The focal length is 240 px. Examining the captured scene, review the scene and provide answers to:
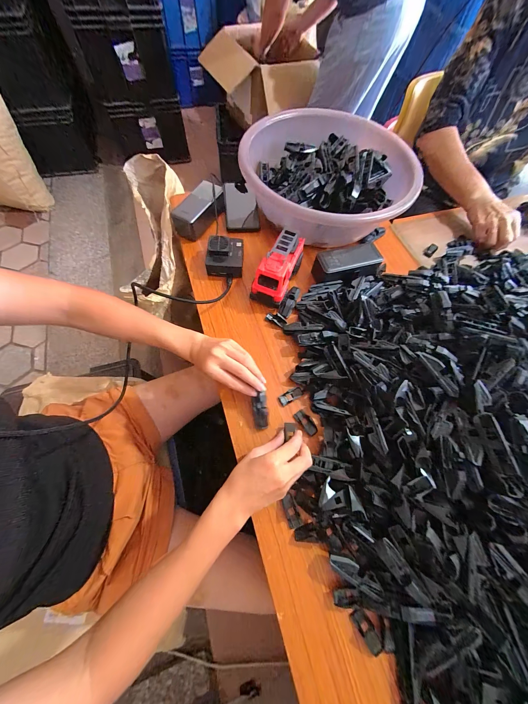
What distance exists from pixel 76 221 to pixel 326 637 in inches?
84.21

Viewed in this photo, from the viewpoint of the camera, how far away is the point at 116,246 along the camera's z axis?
1.501 meters

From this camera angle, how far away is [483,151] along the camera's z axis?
2.249 feet

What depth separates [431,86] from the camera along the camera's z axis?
741 millimetres

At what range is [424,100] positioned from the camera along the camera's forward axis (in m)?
0.778

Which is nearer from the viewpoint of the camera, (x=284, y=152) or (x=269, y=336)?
(x=269, y=336)

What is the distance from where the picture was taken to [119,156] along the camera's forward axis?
5.803 ft

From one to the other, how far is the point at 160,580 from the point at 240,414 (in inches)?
8.02

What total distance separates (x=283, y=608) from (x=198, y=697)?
0.788m

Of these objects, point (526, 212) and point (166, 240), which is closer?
point (166, 240)

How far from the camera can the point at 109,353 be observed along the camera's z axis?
1.119 meters

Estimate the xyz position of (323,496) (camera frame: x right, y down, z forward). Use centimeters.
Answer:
(7.7, 18.8, 30.7)

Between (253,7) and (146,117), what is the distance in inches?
41.63

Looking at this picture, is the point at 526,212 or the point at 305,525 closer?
the point at 305,525

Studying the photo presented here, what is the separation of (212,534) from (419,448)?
283mm

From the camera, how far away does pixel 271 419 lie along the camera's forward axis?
378mm

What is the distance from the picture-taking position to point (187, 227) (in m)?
0.510

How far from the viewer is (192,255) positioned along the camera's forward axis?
0.513 m

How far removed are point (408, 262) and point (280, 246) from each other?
315mm

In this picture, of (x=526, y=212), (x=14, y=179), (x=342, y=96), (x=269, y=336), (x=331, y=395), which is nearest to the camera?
(x=331, y=395)

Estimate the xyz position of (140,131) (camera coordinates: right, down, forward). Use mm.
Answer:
(-837, -1497, 1613)

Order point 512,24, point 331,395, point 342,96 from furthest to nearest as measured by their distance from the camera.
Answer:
point 342,96 > point 512,24 > point 331,395

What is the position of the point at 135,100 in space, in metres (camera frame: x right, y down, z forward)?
(-0.804, -1.569, 1.481)
